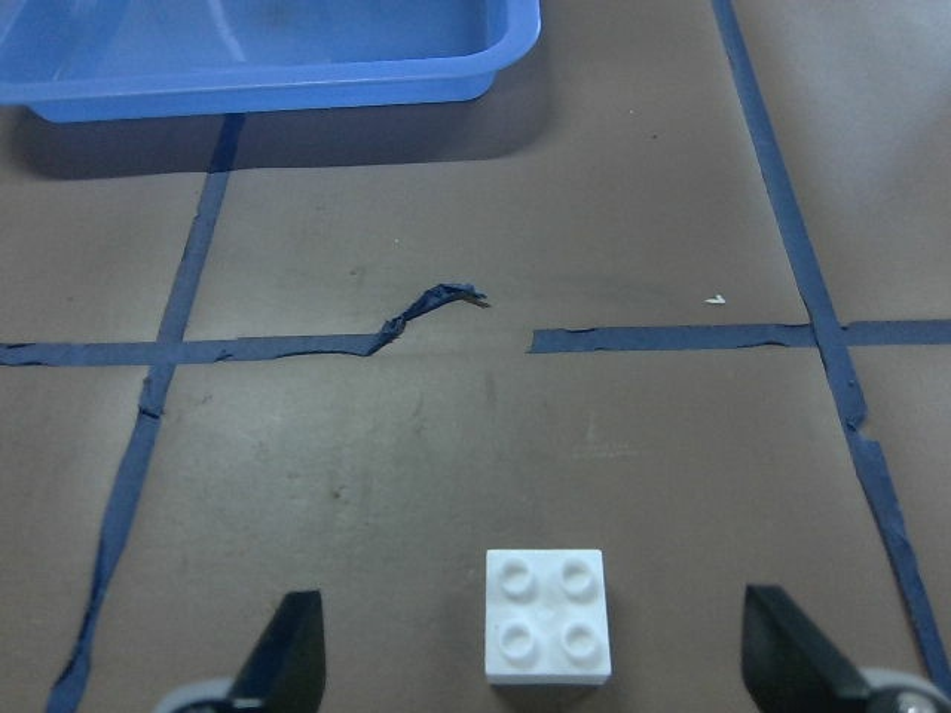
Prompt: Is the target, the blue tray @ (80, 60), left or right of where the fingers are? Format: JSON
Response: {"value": "left"}

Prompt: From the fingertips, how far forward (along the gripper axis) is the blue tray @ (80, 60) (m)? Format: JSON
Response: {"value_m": 0.218}

